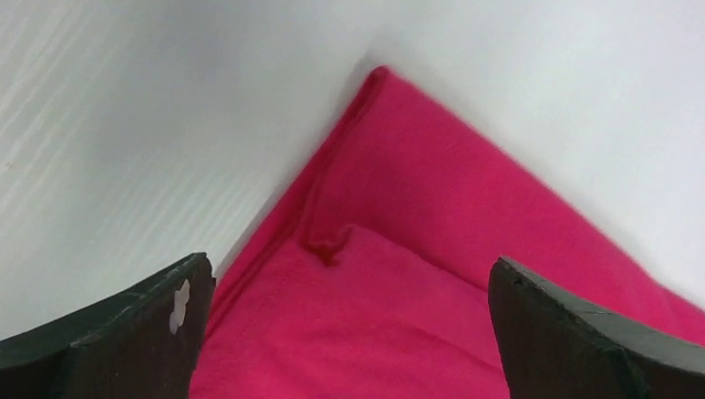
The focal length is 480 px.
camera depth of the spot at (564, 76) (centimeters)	24.7
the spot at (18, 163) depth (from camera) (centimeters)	18.0
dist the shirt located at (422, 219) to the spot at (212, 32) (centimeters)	12.9
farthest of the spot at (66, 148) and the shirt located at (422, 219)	shirt located at (422, 219)
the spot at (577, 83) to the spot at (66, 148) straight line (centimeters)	24.3
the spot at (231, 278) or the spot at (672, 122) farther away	spot at (672, 122)
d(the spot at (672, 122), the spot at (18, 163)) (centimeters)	33.2
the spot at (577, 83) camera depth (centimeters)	25.1
